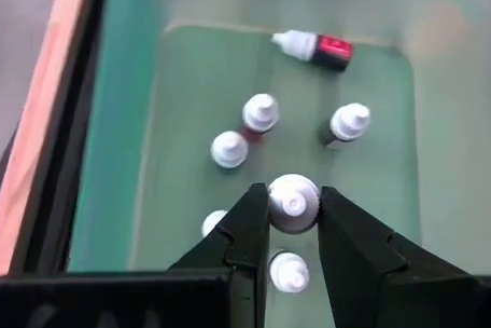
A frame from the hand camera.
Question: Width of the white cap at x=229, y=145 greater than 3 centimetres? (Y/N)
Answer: N

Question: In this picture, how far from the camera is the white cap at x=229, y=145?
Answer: Roughly 16.2 centimetres from the viewpoint.

